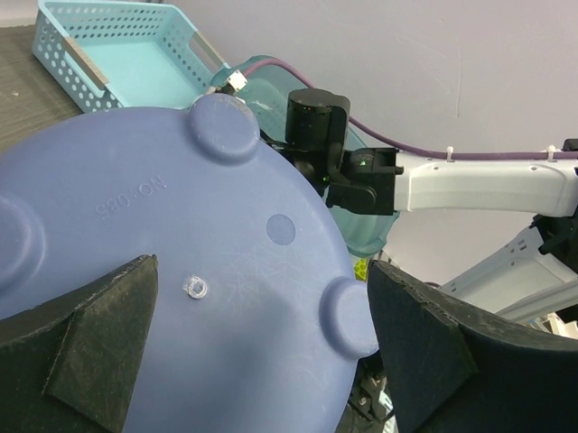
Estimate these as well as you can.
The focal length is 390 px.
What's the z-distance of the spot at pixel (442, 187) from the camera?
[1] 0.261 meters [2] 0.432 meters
2
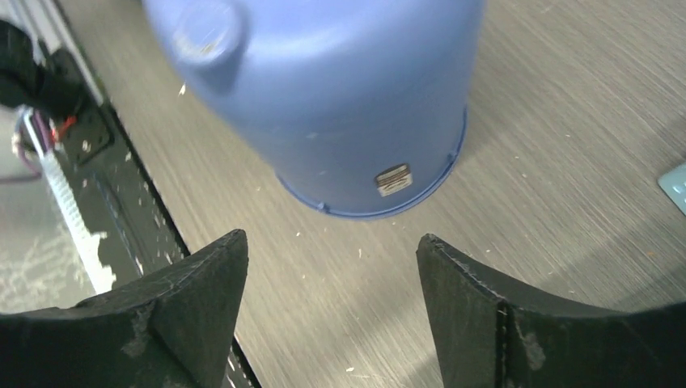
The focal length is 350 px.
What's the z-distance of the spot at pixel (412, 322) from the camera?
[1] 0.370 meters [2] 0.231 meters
1
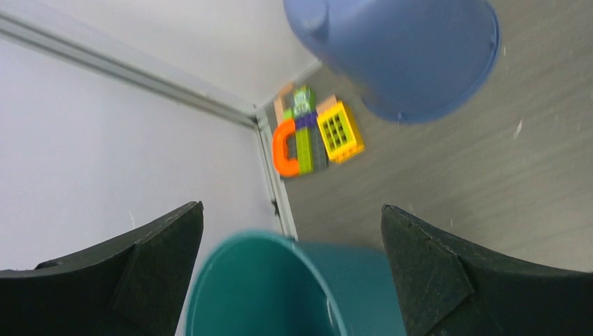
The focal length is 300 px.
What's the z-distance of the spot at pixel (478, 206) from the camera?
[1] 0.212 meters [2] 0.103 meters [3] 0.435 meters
3
